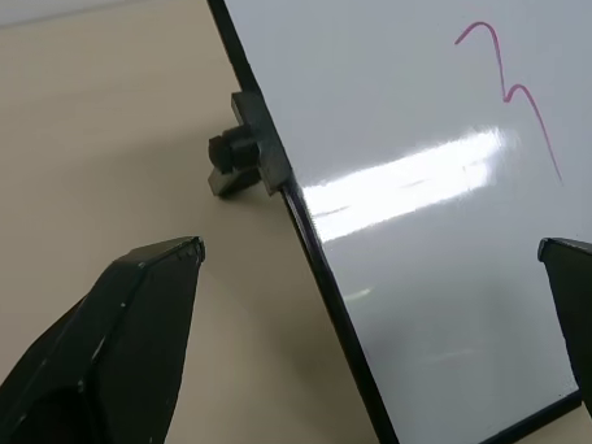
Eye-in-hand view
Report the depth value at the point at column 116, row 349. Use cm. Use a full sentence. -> The point at column 116, row 349 lies at roughly 6.7 centimeters from the camera.
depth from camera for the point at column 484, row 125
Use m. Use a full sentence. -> The z-distance from the camera to the point at column 484, row 125 is 0.172 meters.
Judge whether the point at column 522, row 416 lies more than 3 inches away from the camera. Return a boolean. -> True
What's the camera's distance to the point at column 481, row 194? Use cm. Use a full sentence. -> The distance from the camera to the point at column 481, row 194 is 16.7 centimeters.
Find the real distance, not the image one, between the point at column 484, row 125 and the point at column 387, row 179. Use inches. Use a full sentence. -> The straight-line distance between the point at column 484, row 125 and the point at column 387, row 179 is 1.6 inches.
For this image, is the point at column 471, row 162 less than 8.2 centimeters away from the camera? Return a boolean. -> False
